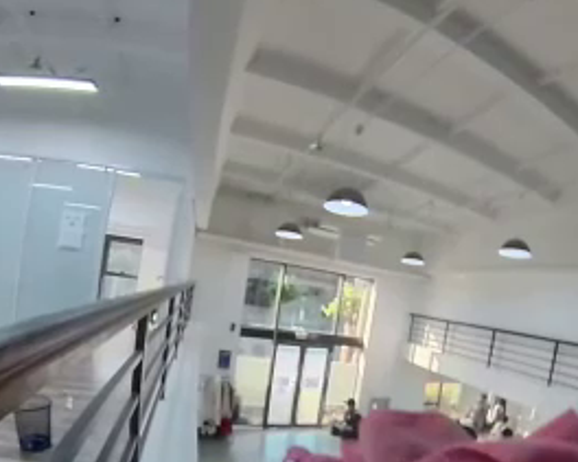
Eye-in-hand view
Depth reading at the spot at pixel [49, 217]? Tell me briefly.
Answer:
12.9 feet or so.
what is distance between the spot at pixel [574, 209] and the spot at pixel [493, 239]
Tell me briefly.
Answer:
Best guess: 6.0 feet.
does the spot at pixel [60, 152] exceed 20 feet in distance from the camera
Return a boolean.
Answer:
False
